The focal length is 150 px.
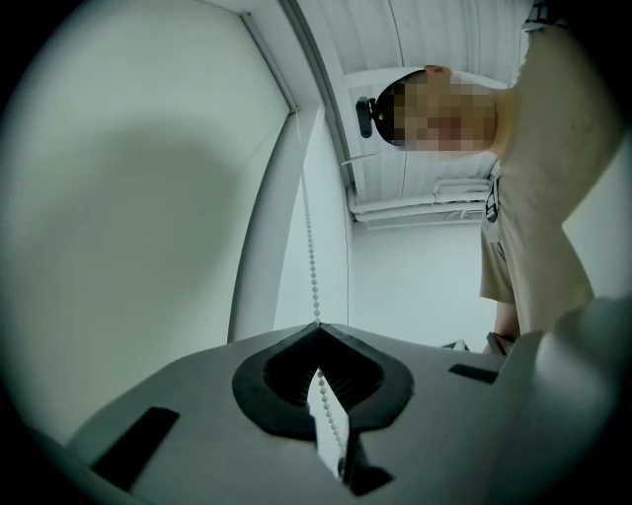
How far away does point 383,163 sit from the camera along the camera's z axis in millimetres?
1461

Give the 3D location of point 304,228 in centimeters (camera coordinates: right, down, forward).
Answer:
(-3.0, -5.8, 36.3)

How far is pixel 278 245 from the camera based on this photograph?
0.291 meters

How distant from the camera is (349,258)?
1.128 metres

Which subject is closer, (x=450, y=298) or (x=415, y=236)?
(x=450, y=298)

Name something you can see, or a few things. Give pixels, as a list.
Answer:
- bead chain (315, 290)

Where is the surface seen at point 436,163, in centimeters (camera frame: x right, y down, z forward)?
(137.9, -102.1, 129.4)

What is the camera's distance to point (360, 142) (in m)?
1.191

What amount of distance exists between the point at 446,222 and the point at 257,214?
7.589 ft

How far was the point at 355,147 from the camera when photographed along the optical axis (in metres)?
1.168

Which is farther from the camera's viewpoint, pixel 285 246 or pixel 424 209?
pixel 424 209

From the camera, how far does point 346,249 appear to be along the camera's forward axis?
3.397ft

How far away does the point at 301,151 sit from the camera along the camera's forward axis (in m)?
0.449

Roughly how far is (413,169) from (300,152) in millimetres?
1679

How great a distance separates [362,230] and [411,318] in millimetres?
1254

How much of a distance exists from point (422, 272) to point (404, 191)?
3.550ft

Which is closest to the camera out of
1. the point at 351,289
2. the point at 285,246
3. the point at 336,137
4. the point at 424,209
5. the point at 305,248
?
the point at 285,246

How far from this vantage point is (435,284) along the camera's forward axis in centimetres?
142.3
